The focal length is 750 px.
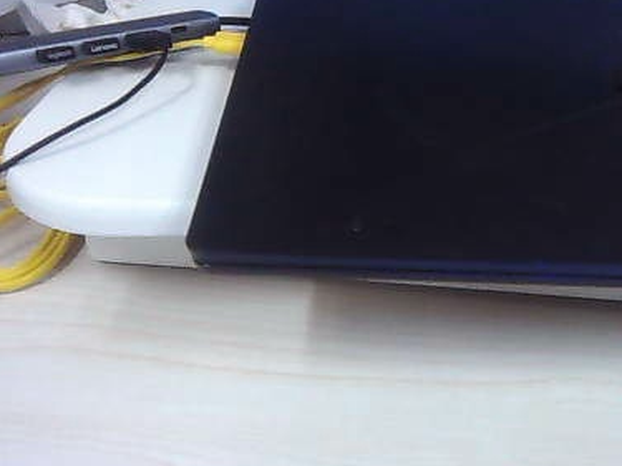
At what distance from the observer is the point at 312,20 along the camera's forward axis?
14.70 inches

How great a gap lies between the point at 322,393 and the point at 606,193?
0.425 ft

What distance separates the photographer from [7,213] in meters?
0.355

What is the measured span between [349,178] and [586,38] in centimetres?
16.6

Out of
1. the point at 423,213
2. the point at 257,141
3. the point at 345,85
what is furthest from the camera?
the point at 345,85

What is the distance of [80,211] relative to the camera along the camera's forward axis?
301 mm

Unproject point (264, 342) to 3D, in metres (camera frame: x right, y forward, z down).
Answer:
(-0.019, 0.311, 0.045)

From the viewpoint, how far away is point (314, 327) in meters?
0.316

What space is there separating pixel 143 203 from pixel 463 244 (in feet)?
0.420

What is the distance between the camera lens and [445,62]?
0.338 metres

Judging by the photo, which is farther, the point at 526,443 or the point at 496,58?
the point at 496,58

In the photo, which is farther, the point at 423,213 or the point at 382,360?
the point at 382,360

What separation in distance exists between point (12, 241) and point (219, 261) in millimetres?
148

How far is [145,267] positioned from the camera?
34.5 centimetres

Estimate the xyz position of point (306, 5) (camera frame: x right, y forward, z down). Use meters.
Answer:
(-0.002, 0.387, -0.115)

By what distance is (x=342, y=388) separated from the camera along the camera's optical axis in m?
0.291

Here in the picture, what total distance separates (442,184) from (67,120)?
17.0 cm

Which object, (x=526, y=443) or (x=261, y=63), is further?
(x=261, y=63)

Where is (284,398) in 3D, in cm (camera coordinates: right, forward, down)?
(-1.0, 28.9, 6.3)

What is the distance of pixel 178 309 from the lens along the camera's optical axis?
0.327 meters

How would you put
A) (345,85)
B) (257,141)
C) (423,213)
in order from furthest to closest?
(345,85) → (257,141) → (423,213)

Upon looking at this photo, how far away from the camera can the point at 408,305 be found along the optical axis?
32.2cm
